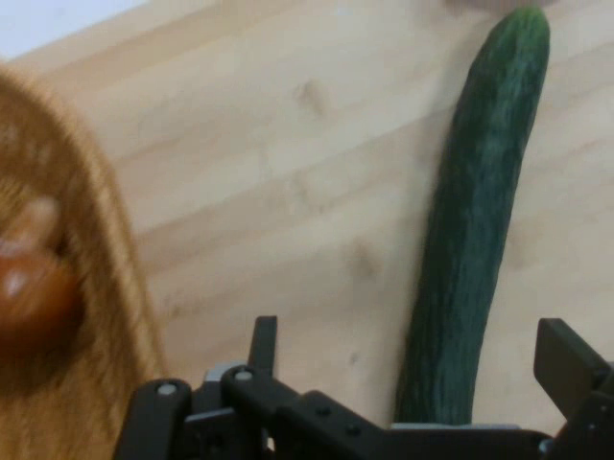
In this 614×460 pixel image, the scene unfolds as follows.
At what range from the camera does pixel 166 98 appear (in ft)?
1.139

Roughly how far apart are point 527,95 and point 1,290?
272 mm

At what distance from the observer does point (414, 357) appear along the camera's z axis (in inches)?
11.19

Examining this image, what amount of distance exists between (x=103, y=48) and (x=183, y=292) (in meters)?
0.161

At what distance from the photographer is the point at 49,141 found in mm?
292

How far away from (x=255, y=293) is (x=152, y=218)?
2.95 inches

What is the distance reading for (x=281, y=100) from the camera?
0.341m

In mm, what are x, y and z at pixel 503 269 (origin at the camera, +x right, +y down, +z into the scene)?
(104, 22, 310)

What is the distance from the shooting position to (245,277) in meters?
0.322

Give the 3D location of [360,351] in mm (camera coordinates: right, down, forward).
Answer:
(28, 65, 308)

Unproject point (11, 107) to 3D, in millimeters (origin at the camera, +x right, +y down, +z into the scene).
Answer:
(-149, -61, 294)

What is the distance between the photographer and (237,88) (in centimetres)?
34.4

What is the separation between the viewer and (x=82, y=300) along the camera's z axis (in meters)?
0.293

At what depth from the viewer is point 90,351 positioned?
12.11 inches

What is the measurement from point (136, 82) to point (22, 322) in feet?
0.517

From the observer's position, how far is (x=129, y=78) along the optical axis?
352 mm

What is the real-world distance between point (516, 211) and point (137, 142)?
21.9cm

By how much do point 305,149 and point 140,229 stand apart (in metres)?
0.105
